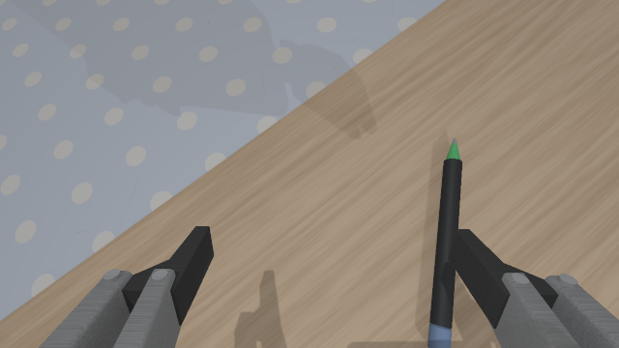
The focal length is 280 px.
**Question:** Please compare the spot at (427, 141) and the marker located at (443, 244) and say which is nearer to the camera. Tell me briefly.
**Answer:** The marker located at (443, 244) is closer.

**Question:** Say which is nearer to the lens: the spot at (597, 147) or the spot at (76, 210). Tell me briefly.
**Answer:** The spot at (597, 147) is closer.

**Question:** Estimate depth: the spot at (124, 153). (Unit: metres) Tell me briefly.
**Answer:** Roughly 0.231 metres.

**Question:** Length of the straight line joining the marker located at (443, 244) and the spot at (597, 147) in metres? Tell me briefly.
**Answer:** Looks like 0.125 metres.

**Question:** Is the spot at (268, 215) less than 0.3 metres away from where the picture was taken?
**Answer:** yes

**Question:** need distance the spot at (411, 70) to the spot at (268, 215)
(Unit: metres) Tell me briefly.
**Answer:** It comes to 0.157 metres.

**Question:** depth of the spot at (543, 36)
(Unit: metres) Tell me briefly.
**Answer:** Close to 0.219 metres.

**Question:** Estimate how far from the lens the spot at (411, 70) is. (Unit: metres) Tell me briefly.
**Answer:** It's roughly 0.223 metres from the lens.

